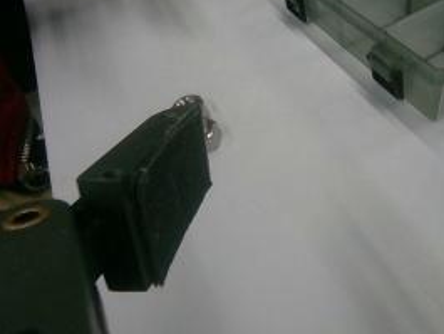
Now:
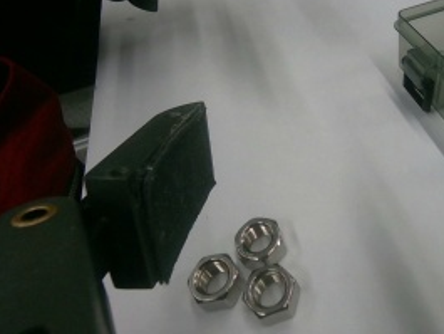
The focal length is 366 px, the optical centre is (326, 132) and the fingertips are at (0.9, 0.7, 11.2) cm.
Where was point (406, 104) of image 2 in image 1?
[290, 20]
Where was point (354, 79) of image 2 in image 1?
[252, 12]
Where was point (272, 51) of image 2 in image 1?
[186, 2]
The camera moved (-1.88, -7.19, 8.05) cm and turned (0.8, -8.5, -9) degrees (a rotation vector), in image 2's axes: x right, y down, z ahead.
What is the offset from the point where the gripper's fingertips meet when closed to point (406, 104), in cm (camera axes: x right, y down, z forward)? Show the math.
Match in image 1: (290, 20)
Lens distortion: small
Corrected for the turn = (290, 20) rotated by (-0.8, 8.5, 9) degrees = (362, 26)
Disparity in y = 26 - 104 = -78 px
Pixels from centre = 26 - 132 = -106 px
Depth = (focal length * move down - pixels from centre * move ahead) / disparity = (366 * (-7.19) - (-106) * 8.05) / (-78) = (-2631.54 - (-853.3)) / (-78) = -1778.24 / (-78) = 22.8 cm
Right of the camera = (x - centre x) * depth / focal length = (406 - 326) * 22.8 / 366 = 5.0 cm
Down from the camera = (y - centre y) * depth / focal length = (104 - 132) * 22.8 / 366 = -1.7 cm
From the fingertips = (right, down, depth) - fingertips = (5.0, -1.7, 22.8) - (0.9, 0.7, 11.2) = (4.1, -2.4, 11.6) cm
If I closed now, would that point be between the fingertips? no
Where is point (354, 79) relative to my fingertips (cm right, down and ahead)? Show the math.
Match in image 1: (252, 12)
Lens distortion: small
Corrected for the turn = (252, 12) rotated by (-0.8, 8.5, 9) degrees = (326, 14)
Disparity in y = 14 - 79 = -65 px
Pixels from centre = 14 - 132 = -118 px
Depth = (focal length * move down - pixels from centre * move ahead) / disparity = (366 * (-7.19) - (-118) * 8.05) / (-65) = (-2631.54 - (-949.9)) / (-65) = -1681.64 / (-65) = 25.9 cm
Right of the camera = (x - centre x) * depth / focal length = (354 - 326) * 25.9 / 366 = 2.0 cm
Down from the camera = (y - centre y) * depth / focal length = (79 - 132) * 25.9 / 366 = -3.8 cm
From the fingertips = (right, down, depth) - fingertips = (2.0, -3.8, 25.9) - (0.9, 0.7, 11.2) = (1.1, -4.5, 14.7) cm
If I closed now, would that point be between the fingertips? no
